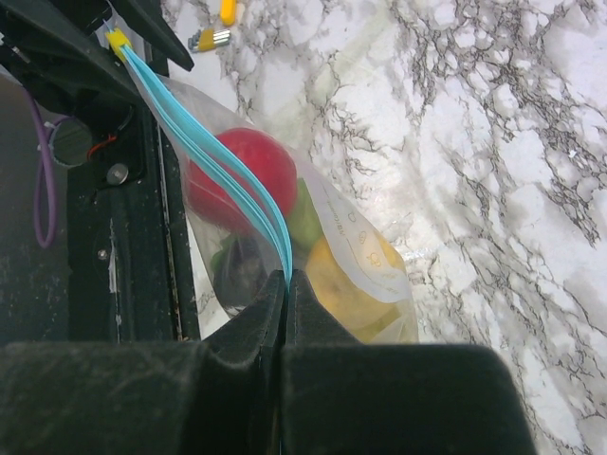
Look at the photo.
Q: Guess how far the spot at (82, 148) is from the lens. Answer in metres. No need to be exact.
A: Maybe 0.49 metres.
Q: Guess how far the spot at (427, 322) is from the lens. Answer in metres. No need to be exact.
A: Maybe 0.33 metres.
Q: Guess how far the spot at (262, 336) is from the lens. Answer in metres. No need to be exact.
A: Maybe 0.08 metres.
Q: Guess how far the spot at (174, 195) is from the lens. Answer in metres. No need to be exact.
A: Maybe 0.44 metres.
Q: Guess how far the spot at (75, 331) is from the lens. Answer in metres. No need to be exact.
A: Maybe 0.41 metres.
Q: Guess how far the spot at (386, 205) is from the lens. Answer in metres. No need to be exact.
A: Maybe 0.38 metres.
